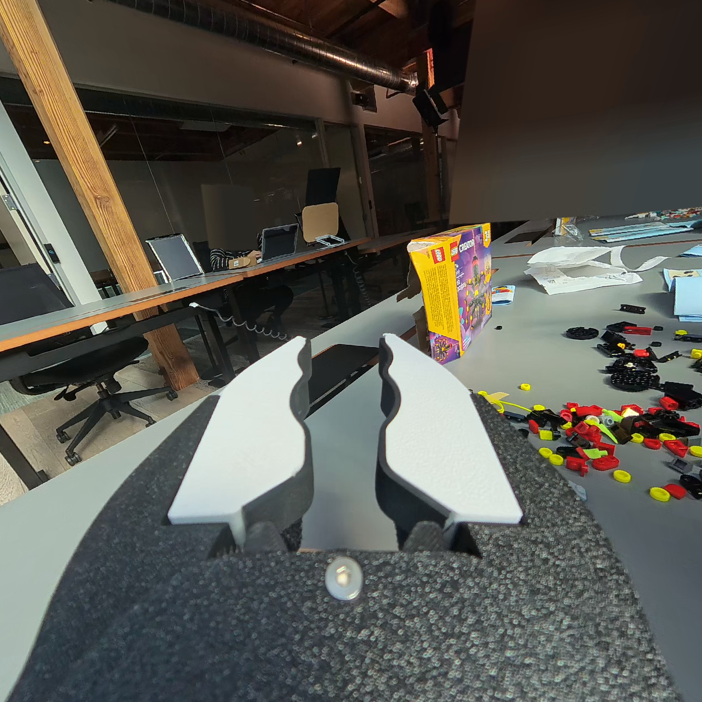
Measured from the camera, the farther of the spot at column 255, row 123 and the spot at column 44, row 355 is the spot at column 255, row 123.
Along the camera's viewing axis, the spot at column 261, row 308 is 241 centimeters out.
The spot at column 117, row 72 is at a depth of 298 centimeters.
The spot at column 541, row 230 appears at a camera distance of 131 centimeters.
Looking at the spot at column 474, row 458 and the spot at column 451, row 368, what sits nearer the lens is the spot at column 474, row 458.
